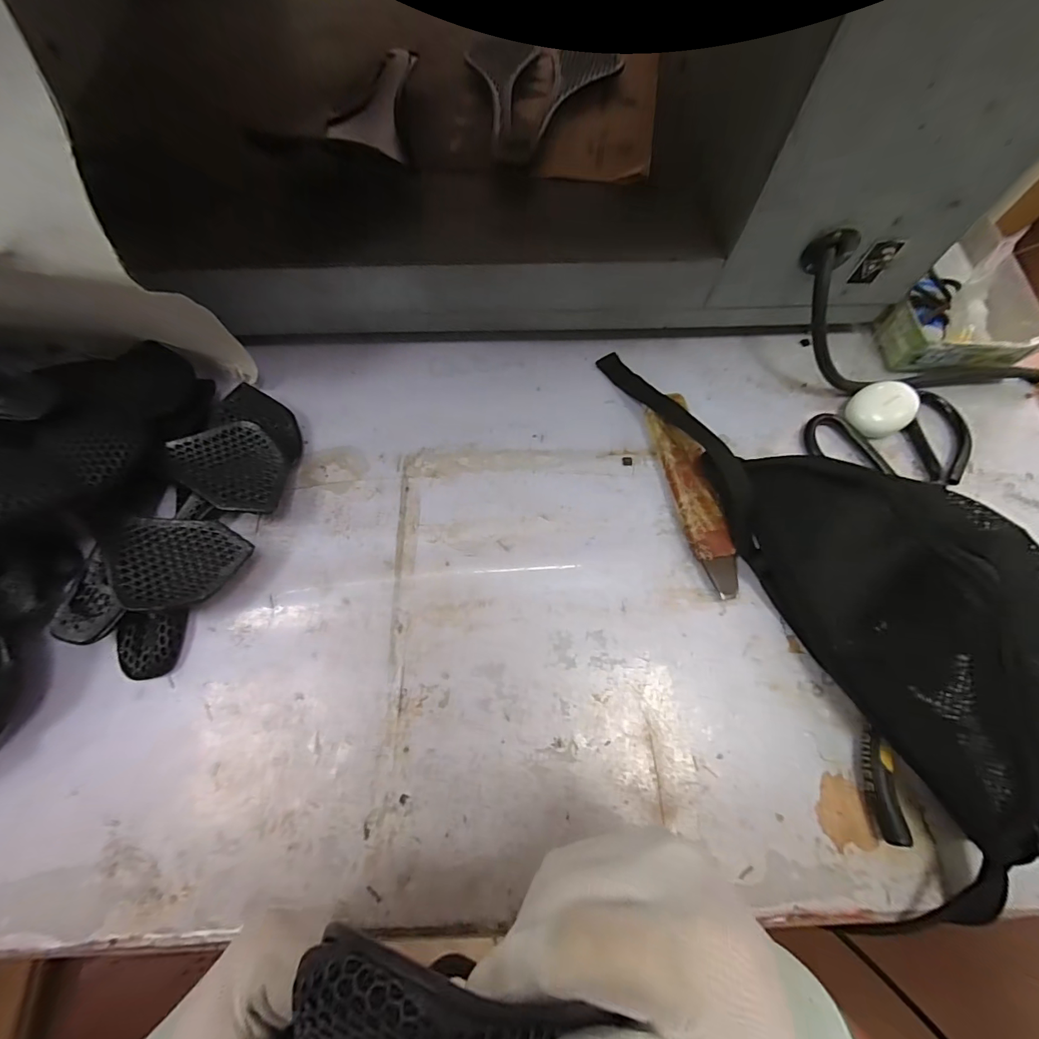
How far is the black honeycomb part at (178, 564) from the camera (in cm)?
32.4
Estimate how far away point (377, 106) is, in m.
0.387
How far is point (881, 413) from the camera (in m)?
0.383
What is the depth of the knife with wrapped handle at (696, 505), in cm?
36.9
